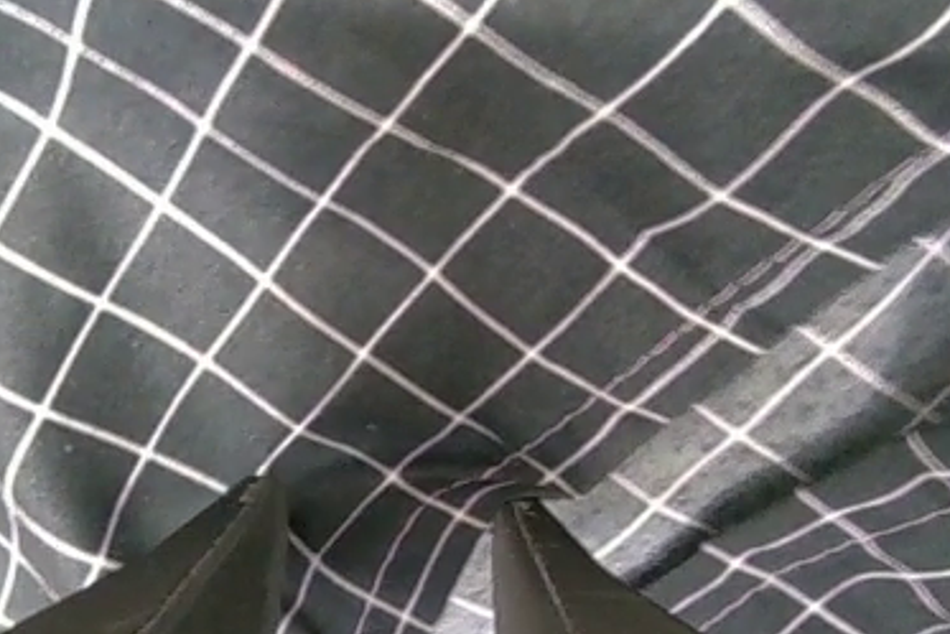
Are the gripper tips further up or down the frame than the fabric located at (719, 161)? The gripper tips are further down in the frame.
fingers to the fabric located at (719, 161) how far The fabric located at (719, 161) is 7cm away.
